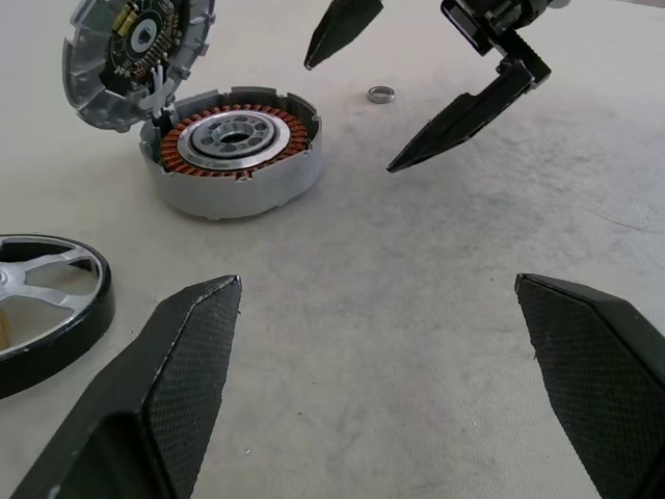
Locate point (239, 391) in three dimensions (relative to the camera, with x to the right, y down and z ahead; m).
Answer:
(-0.027, 0.040, 0.118)

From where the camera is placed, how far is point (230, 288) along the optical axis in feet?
0.309

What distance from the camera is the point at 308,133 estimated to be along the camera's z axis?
0.640ft

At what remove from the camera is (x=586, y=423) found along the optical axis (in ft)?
0.239

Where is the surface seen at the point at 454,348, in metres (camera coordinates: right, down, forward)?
(0.039, 0.031, 0.132)

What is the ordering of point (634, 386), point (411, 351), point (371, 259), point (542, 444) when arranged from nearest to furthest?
point (634, 386)
point (542, 444)
point (411, 351)
point (371, 259)

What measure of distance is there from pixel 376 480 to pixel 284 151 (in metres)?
0.134

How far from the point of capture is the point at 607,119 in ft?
0.806

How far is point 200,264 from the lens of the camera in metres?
0.156

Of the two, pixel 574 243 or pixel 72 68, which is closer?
pixel 72 68

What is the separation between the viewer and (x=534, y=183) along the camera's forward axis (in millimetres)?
198

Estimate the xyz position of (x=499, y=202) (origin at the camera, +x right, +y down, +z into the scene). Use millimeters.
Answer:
(76, -23, 186)

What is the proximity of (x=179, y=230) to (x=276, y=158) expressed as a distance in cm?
5.1

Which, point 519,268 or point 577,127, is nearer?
point 519,268

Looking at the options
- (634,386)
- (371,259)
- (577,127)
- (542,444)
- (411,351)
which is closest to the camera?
(634,386)

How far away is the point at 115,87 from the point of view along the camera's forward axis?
14.3 cm

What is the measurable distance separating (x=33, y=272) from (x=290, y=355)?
0.084 meters

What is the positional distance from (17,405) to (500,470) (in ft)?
0.434

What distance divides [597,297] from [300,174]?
12.7cm

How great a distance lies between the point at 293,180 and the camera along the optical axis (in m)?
0.174

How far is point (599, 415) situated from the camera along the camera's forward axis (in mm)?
69

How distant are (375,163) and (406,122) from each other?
0.050 m

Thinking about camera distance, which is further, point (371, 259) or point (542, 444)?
point (371, 259)
